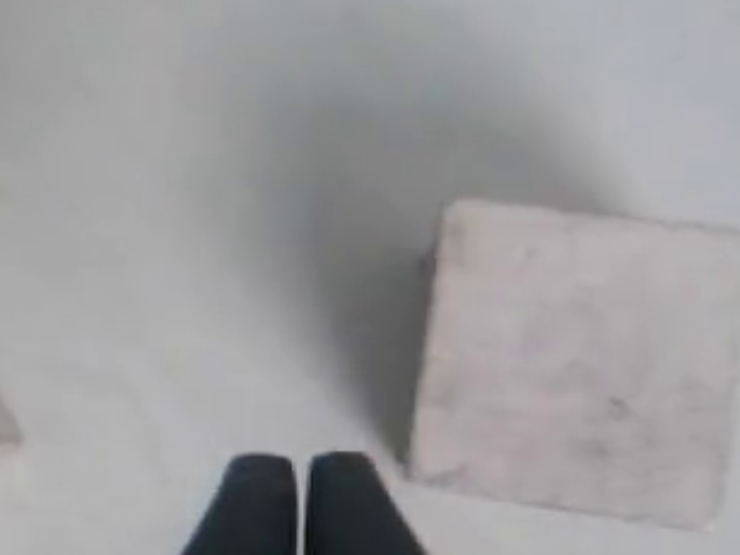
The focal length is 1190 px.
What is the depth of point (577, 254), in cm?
15.3
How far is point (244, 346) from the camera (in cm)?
19.4
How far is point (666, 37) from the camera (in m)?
0.199
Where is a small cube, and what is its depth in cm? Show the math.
Position in the image: (579, 365)
Edges: (428, 339), (736, 383)
Apparent size = √((736 - 428)² + (383 - 339)²) = 311 px
True size ≈ 3.8 cm
Distance = focal length · true size / apparent size = 1190 · 3.8 / 311 = 14.5 cm
